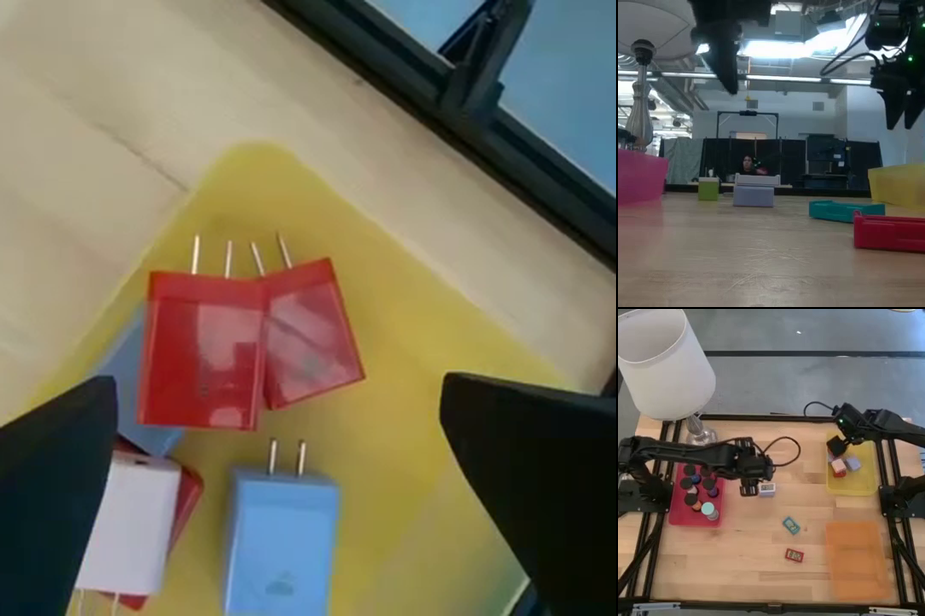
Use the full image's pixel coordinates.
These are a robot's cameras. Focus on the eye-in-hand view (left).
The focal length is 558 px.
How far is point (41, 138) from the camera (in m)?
0.251
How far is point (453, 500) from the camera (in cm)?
26.9
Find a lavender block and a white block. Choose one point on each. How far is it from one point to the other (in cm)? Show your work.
Lavender block: pixel (278, 531), depth ≈ 22.7 cm
White block: pixel (124, 524), depth ≈ 19.4 cm
Offset in the image plane ≈ 5.9 cm
Depth offset = 22.7 - 19.4 = 3.3 cm
Total distance = √(offset in the image plane² + depth offset²) = √(5.9² + 3.3²) = 6.8 cm
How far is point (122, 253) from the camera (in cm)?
25.4
